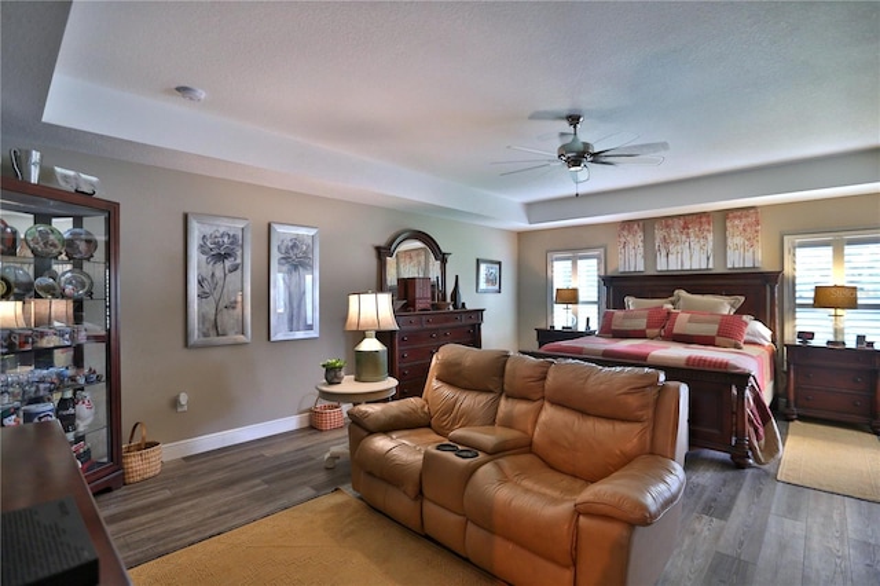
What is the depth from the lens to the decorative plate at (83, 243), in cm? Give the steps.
Edges: (64, 243), (98, 243)
Physical span parallel to the image plane ≈ 23.8 cm
Span in pixels = 98 − 64 = 34 px
Focal length ≈ 440 px
Distance = focal length × physical span / span in pixels = 440 × 23.8 / 34 = 308.0 cm
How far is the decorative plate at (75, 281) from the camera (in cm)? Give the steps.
Edges: (58, 283), (93, 283)
Physical span parallel to the image plane ≈ 24.9 cm
Span in pixels = 93 − 58 = 35 px
Distance = focal length × physical span / span in pixels = 440 × 24.9 / 35 = 313.0 cm
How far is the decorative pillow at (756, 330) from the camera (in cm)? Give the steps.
Edges: (745, 332), (772, 332)
Physical span parallel to the image plane ≈ 30.0 cm
Span in pixels = 772 − 745 = 27 px
Distance = focal length × physical span / span in pixels = 440 × 30.0 / 27 = 488.9 cm
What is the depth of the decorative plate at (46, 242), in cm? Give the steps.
Edges: (24, 241), (64, 241)
Physical span parallel to the image plane ≈ 26.8 cm
Span in pixels = 64 − 24 = 40 px
Distance = focal length × physical span / span in pixels = 440 × 26.8 / 40 = 294.8 cm
